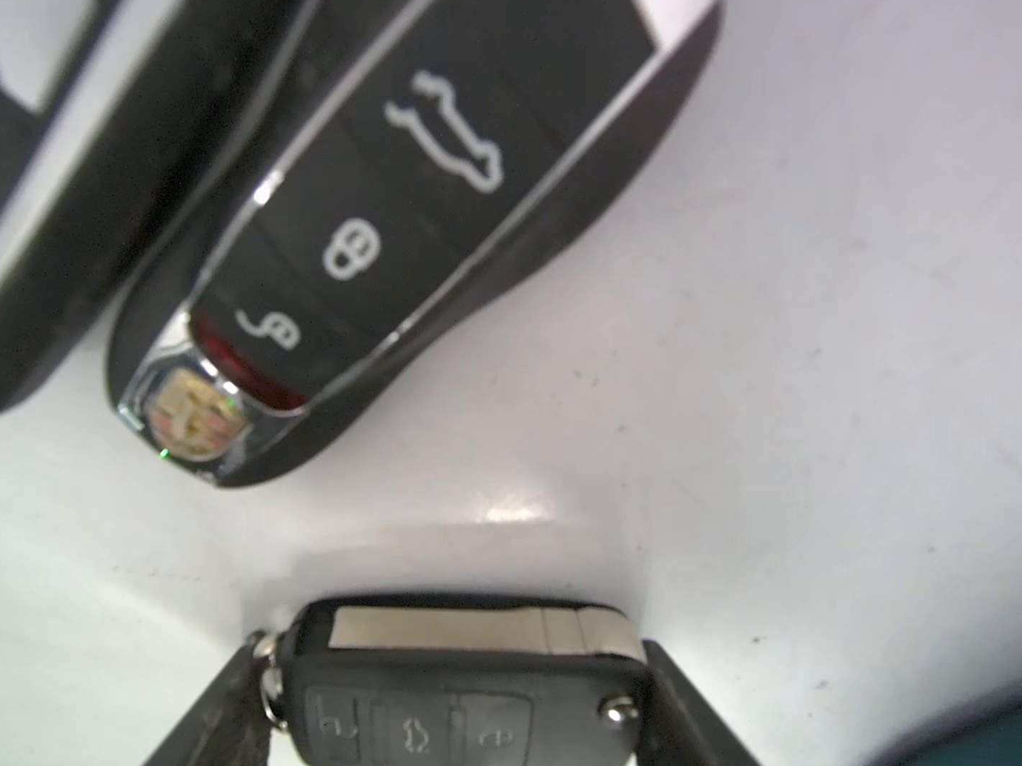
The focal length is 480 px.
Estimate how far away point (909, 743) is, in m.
0.116
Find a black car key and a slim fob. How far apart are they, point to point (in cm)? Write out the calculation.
Black car key: at (485, 91), depth ≈ 4.1 cm
Slim fob: at (485, 690), depth ≈ 7.7 cm
Difference across the image ≈ 6.9 cm
Depth difference = 7.7 − 4.1 = 3.6 cm
Distance = √(difference across the image² + depth difference²) = √(6.9² + 3.6²) = 7.8 cm
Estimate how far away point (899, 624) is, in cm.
9.7
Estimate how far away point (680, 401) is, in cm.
7.1
